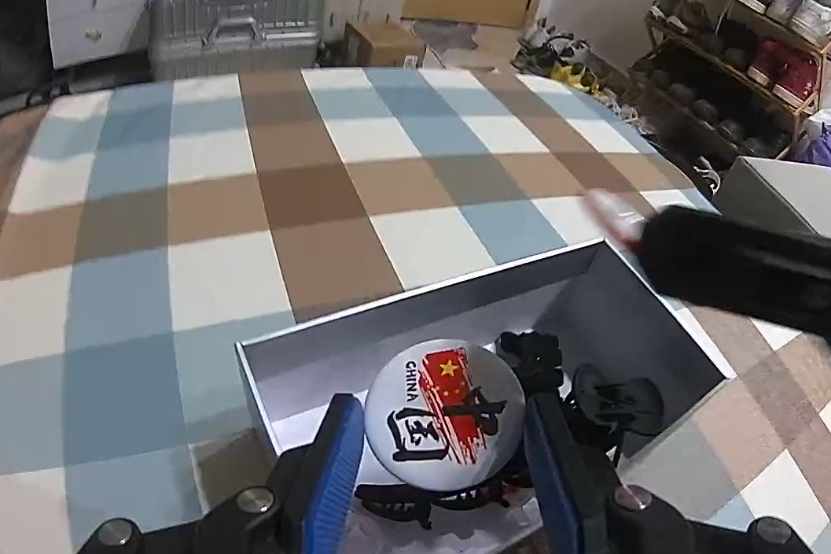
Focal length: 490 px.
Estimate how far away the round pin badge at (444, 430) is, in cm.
12.8
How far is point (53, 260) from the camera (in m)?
0.219
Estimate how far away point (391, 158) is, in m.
0.353
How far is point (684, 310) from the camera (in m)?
0.312
